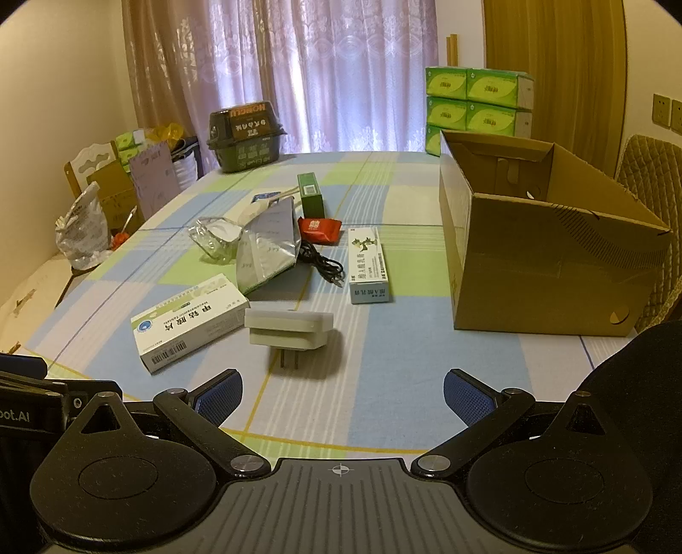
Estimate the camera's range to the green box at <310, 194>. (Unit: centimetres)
44.6 cm
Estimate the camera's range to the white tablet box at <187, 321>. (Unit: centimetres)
28.5 cm
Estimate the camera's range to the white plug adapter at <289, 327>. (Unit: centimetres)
23.3 cm
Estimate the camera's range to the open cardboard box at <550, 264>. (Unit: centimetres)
22.2 cm
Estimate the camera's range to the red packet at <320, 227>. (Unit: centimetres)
43.6 cm
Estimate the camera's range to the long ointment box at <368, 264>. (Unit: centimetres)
33.9 cm
